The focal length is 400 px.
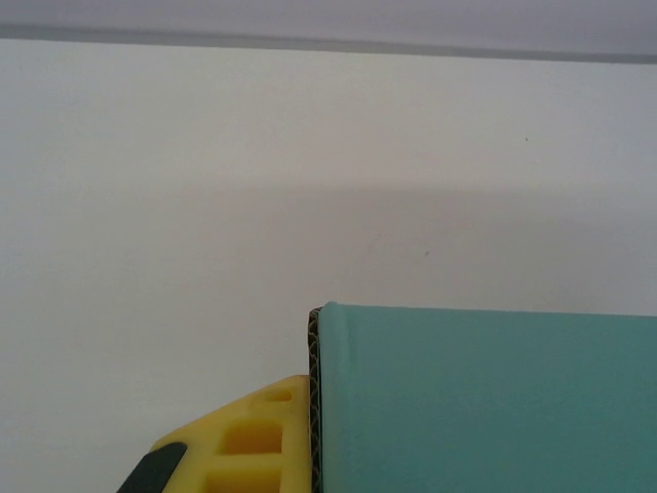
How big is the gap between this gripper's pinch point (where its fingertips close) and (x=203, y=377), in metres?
0.178

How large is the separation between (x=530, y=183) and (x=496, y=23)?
0.200 meters

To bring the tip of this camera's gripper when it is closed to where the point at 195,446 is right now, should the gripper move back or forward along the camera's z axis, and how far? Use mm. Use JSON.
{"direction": "back", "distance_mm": 31}

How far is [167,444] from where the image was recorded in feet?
0.208

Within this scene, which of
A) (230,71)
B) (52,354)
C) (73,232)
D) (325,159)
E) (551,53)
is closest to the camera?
(52,354)

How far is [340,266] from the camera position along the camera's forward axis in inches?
11.44

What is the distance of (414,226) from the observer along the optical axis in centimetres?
31.2

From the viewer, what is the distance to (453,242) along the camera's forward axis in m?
0.308

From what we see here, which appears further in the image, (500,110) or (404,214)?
(500,110)

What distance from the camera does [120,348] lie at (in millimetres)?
251

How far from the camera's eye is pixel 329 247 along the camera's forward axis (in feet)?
0.976

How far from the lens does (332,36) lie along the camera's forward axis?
422 millimetres

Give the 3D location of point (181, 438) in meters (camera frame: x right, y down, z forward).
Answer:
(-0.023, 0.031, 0.065)

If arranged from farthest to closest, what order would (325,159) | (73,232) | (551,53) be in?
(551,53)
(325,159)
(73,232)

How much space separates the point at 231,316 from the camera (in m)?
0.266

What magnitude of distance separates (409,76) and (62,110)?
0.316 m

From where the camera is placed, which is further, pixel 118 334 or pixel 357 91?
pixel 357 91

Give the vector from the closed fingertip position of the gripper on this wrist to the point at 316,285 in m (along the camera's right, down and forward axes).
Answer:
(-0.008, -0.008, 0.189)

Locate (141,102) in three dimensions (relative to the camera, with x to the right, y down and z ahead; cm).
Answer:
(-16.1, -12.7, 35.1)

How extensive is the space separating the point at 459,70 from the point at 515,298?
247 millimetres

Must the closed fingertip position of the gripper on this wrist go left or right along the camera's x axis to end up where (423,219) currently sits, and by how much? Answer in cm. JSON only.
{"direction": "right", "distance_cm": 7.5}

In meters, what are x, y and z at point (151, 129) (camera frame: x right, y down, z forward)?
(-0.146, -0.098, 0.336)

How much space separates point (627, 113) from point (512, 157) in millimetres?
152

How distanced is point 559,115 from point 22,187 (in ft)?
1.549

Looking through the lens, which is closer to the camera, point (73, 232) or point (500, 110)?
point (73, 232)

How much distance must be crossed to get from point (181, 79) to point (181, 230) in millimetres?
162

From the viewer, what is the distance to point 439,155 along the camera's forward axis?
350mm
